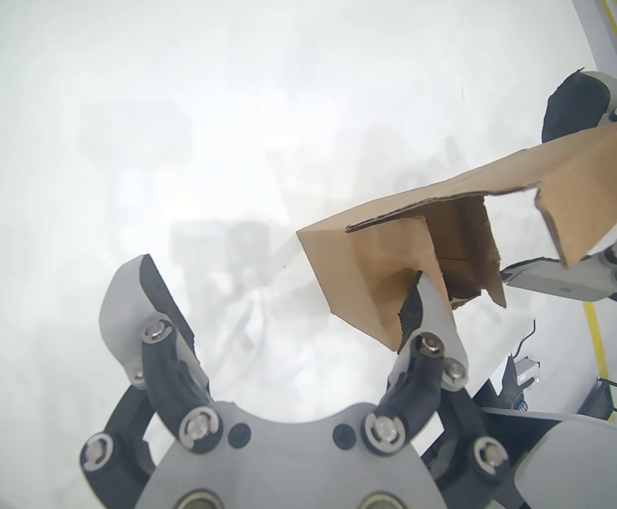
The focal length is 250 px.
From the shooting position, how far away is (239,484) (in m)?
0.047

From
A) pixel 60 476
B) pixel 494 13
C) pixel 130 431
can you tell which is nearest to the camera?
pixel 130 431

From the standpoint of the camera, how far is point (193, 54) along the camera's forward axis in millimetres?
166

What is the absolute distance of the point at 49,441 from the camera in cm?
14.3

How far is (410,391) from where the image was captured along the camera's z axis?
0.069 metres

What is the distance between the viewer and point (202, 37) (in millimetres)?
167

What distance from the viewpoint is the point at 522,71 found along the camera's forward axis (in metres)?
0.288

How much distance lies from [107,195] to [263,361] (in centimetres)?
16.6

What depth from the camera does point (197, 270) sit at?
175 millimetres

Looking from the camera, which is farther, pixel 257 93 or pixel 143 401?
pixel 257 93

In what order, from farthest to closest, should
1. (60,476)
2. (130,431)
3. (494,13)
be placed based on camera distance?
1. (494,13)
2. (60,476)
3. (130,431)

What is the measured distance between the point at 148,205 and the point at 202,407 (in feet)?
0.498

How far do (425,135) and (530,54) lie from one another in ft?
0.727

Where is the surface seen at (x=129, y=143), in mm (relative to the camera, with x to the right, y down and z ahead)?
(-120, -75, 155)

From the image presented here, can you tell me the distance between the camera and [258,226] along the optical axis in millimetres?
189

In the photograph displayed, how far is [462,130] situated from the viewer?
25.6 cm

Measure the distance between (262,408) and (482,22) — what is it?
0.457 metres

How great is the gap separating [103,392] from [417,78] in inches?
14.70

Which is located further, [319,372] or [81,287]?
[319,372]

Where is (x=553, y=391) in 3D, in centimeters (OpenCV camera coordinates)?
(144.3, 79.7, 135.0)

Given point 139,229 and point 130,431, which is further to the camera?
point 139,229

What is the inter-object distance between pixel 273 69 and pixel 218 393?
257mm

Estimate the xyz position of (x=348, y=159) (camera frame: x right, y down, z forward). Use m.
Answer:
(0.034, -0.081, 0.212)
